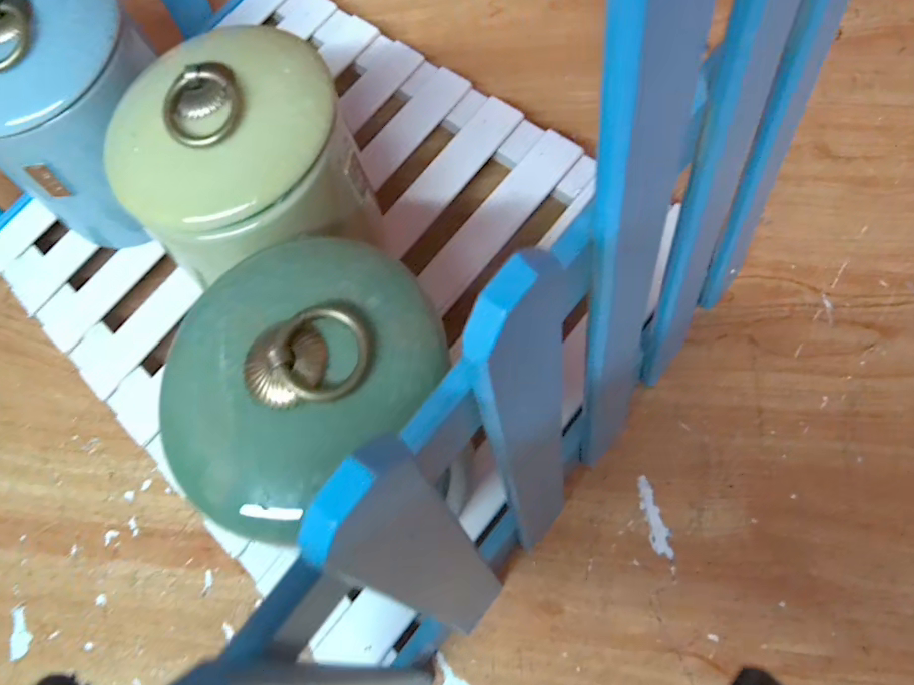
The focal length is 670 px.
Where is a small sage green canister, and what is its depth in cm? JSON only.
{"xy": [232, 147], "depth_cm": 20.9}
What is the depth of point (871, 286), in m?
0.260
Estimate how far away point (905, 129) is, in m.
0.283
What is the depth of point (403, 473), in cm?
10.6
